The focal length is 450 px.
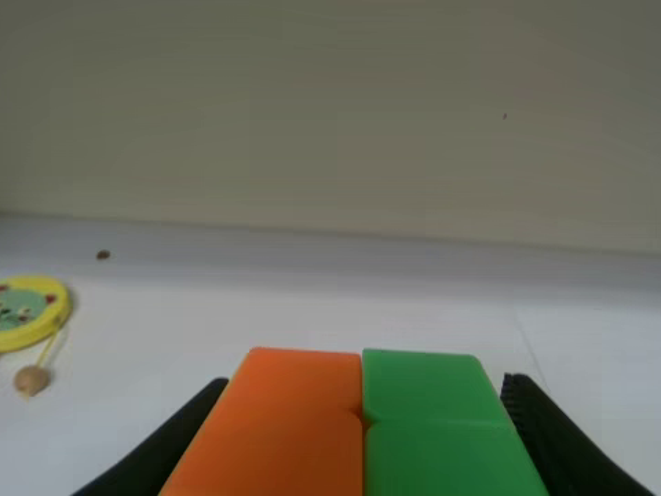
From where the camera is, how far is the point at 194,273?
0.29 m

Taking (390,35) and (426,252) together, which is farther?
(426,252)

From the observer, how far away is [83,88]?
259 millimetres

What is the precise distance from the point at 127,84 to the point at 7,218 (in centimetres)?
13.9

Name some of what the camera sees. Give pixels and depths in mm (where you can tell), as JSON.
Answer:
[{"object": "white shelf", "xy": [309, 298], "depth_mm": 286}, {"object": "orange-and-green block", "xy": [427, 405]}]

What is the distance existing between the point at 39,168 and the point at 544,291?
349mm

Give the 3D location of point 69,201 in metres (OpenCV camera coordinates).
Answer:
(-0.176, -0.031, 0.304)

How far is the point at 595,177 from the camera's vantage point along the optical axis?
32.8 centimetres

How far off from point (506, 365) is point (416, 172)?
0.456ft

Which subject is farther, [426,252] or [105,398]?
[426,252]

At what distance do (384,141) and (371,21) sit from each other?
73 mm

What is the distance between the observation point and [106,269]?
0.937 ft

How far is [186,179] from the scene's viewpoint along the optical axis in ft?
0.99

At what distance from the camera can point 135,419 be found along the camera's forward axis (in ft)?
0.68

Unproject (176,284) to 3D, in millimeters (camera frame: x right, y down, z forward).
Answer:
(-96, 23, 281)

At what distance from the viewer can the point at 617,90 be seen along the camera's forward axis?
29.1 cm

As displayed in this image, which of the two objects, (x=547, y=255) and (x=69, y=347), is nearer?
(x=69, y=347)

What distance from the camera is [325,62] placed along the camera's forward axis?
0.26 meters
